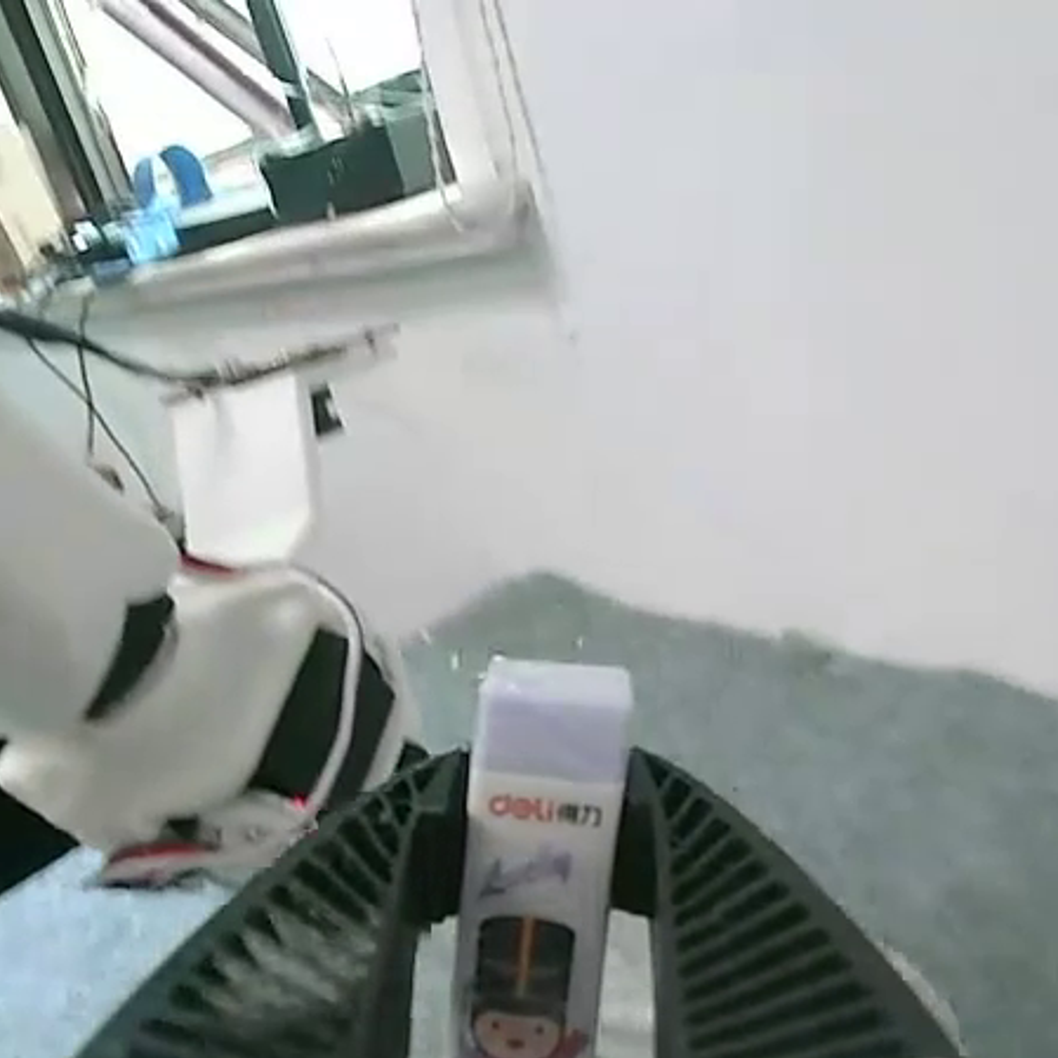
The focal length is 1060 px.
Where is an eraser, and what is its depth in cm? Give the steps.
Location: (533, 910)
Edges: (460, 893), (607, 905)
Apparent size = √((607 − 460)² + (905 − 893)²) = 147 px
True size ≈ 1.7 cm
Depth = focal length × true size ÷ apparent size = 1060 × 1.7 ÷ 147 = 12.3 cm
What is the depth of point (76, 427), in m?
1.339
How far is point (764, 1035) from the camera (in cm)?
8.3
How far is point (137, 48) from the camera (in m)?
1.418
